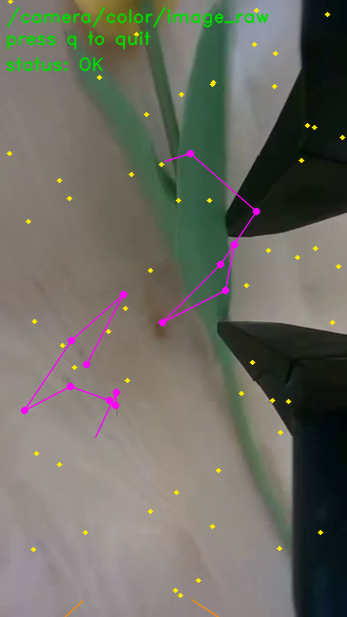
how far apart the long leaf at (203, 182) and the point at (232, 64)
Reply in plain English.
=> About 5.8 centimetres apart.
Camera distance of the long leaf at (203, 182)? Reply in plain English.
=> It's 10.6 centimetres away.
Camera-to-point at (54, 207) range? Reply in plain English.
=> That's 9.8 centimetres.
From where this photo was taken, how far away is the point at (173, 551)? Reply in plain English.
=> 12.8 centimetres, roughly.
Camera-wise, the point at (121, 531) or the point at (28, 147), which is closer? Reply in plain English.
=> The point at (28, 147) is closer.
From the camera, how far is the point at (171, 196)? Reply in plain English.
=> 11.2 centimetres, roughly.
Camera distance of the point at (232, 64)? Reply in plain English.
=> 12.2 centimetres.
